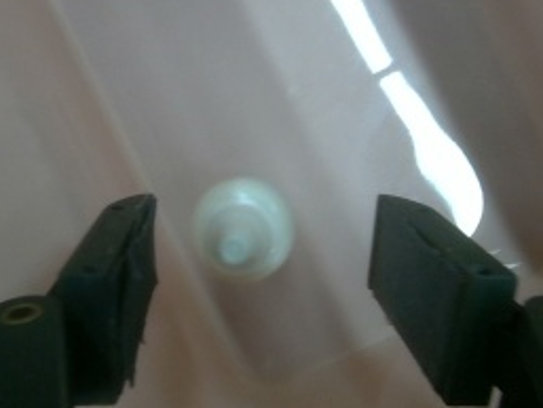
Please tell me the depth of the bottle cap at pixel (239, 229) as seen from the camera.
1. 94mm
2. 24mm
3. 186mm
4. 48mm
3
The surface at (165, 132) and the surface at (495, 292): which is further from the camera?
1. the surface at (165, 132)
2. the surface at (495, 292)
1
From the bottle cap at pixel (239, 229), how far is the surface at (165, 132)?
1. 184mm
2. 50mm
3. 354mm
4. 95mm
2
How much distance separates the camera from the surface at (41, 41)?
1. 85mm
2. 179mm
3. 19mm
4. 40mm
2
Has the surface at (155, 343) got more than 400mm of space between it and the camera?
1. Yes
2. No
2
